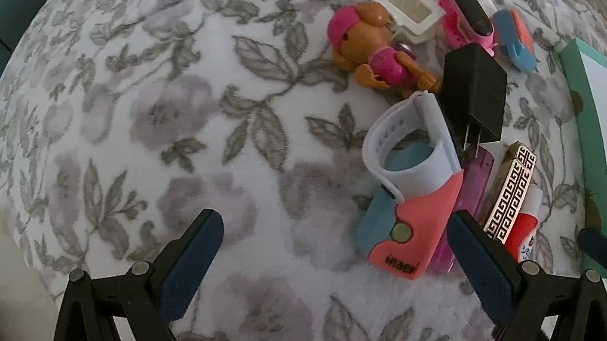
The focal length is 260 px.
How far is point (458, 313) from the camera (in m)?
0.12
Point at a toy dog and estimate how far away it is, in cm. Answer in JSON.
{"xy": [360, 35], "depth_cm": 14.2}
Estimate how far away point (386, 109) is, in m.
0.17
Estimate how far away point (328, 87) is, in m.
0.17
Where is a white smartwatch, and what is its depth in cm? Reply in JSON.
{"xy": [395, 130], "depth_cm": 15.1}
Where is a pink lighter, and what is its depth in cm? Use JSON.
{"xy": [476, 167], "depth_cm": 14.3}
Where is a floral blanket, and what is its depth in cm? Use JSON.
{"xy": [176, 82], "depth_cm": 16.5}
